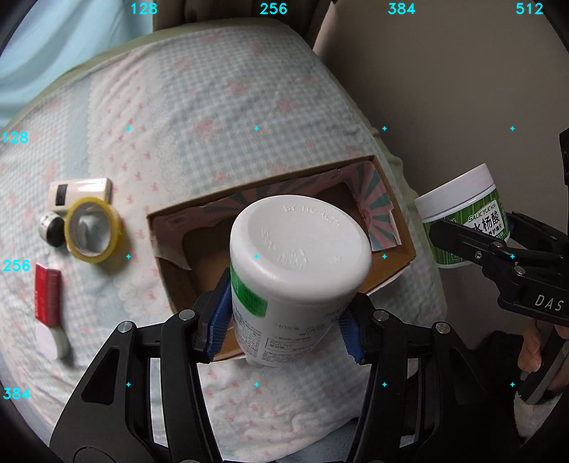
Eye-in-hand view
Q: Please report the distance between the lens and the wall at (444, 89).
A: 36.1 cm
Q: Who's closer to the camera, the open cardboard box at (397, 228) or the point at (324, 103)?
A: the open cardboard box at (397, 228)
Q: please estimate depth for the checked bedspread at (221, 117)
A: 35.3 cm
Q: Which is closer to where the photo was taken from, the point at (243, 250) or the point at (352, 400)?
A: the point at (243, 250)
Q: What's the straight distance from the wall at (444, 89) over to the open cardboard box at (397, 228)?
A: 40.8 cm
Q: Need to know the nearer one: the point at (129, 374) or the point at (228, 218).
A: the point at (129, 374)
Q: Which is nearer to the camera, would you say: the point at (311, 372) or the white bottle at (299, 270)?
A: the white bottle at (299, 270)
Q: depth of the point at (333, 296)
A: 6.2 cm
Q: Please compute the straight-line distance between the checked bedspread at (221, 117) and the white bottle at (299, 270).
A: 36.8 cm
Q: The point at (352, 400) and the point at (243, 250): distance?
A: 42.1 cm
